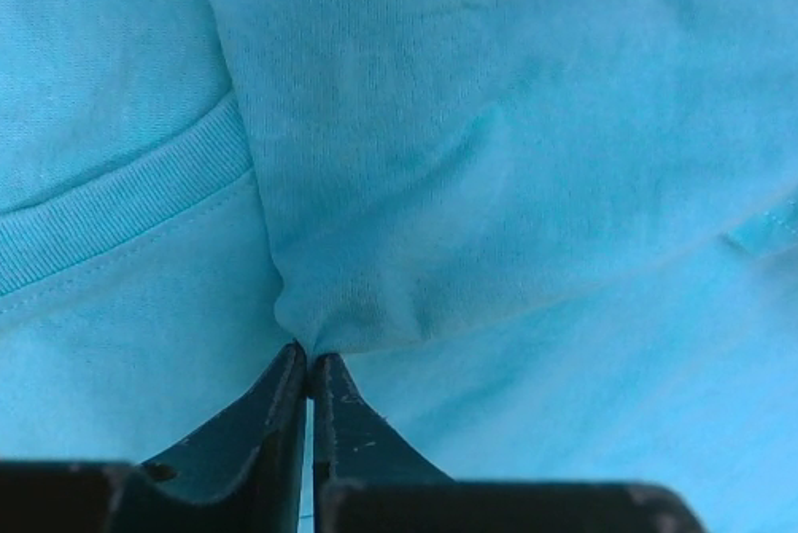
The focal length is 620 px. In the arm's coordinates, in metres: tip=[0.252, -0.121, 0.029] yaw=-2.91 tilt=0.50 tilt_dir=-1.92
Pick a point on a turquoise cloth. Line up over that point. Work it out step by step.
Turquoise cloth: at (509, 153)
Going straight down, the gripper lands at: (295, 324)
Gap right in the picture ~ 0.055 m
Gap up in the picture ~ 0.042 m
Picture right, in the arm's axes = (cos(yaw), sin(yaw)) = (cos(-2.91), sin(-2.91)) = (-0.973, -0.230)
Picture up, in the arm's axes = (-sin(yaw), cos(yaw)) = (0.230, -0.973)
Move = gap right * picture right + gap up * picture up = 0.055 * (-0.973, -0.230) + 0.042 * (0.230, -0.973) = (-0.044, -0.054) m
New position = tip + move = (0.252, -0.121) + (-0.044, -0.054) = (0.208, -0.175) m
Distance to move = sqrt((-0.044)**2 + (-0.054)**2) = 0.070 m
Already lined up (within 0.02 m)? 0.070 >= 0.02, so no
